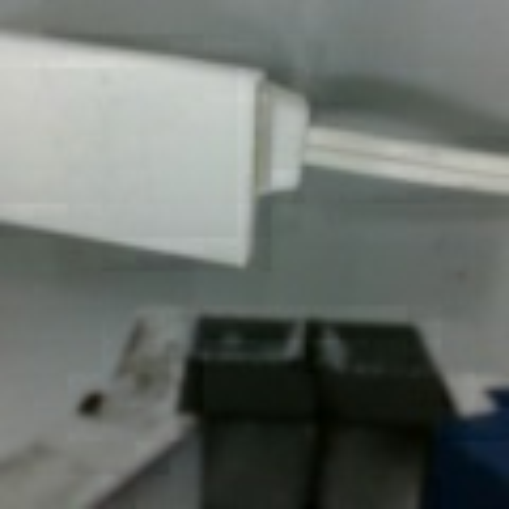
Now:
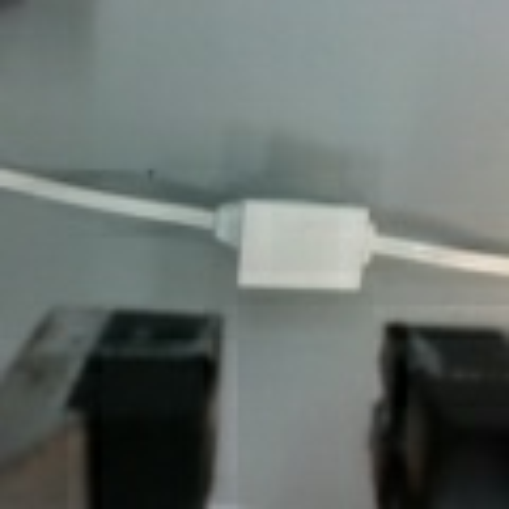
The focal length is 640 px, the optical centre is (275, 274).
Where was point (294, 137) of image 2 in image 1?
out of view
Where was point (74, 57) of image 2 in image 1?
out of view
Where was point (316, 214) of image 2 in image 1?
[152, 76]
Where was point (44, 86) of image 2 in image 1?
out of view
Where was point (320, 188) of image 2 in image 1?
[181, 28]
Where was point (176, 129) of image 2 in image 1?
out of view
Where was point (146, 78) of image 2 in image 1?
out of view
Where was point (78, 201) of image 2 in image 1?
out of view
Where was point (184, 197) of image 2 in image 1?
out of view
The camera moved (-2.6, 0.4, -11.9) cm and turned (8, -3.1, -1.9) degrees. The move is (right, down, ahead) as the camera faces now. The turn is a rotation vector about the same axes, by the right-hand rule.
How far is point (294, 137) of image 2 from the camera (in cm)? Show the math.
In image 1: out of view, so can't triangulate
Estimated depth ≈ 23.5 cm
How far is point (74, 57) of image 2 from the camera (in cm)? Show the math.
In image 1: out of view, so can't triangulate
Estimated depth ≈ 22.9 cm
